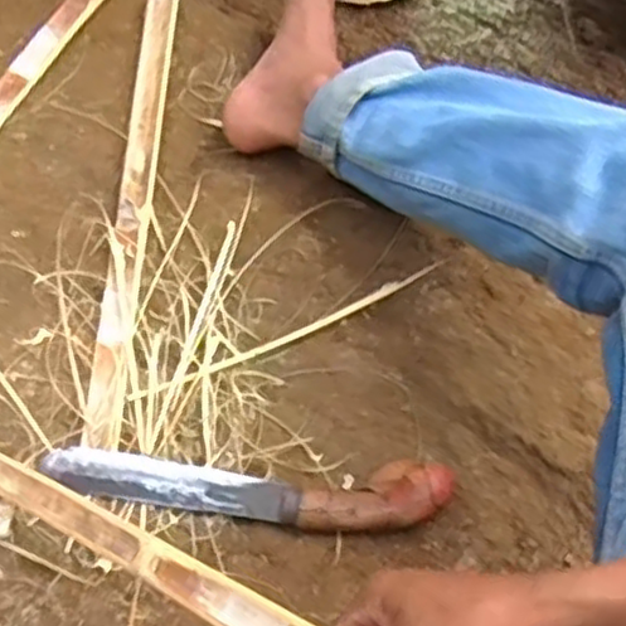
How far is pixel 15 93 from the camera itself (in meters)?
0.858

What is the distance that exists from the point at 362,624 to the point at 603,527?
171 millimetres

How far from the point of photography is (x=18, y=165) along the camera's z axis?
0.835 meters

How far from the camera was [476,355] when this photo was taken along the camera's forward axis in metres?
0.759

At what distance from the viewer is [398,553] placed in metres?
0.698

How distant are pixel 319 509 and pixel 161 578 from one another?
18.1 cm

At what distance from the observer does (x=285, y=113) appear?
78.3cm

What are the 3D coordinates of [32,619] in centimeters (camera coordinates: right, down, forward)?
(-22.9, 24.9, 66.6)

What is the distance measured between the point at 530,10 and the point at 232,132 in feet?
1.374

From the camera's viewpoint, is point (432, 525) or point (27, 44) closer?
point (432, 525)

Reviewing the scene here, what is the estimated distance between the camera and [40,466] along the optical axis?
28.13 inches

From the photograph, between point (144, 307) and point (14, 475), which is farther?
point (144, 307)

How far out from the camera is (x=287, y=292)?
77.7cm

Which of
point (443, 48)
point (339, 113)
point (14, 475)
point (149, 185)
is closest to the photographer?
point (14, 475)

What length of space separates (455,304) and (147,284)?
11.05 inches

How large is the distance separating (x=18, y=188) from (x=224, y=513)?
38.0cm

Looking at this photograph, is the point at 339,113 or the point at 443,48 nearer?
the point at 339,113

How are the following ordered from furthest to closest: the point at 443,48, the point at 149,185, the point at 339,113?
the point at 443,48 > the point at 149,185 > the point at 339,113

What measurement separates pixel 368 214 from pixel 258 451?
249mm

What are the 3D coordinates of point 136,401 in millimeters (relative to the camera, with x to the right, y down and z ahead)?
(-153, 78, 728)

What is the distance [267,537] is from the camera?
2.308ft

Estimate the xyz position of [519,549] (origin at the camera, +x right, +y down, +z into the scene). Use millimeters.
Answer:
(178, 204, 707)

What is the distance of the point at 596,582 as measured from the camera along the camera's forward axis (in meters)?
0.391
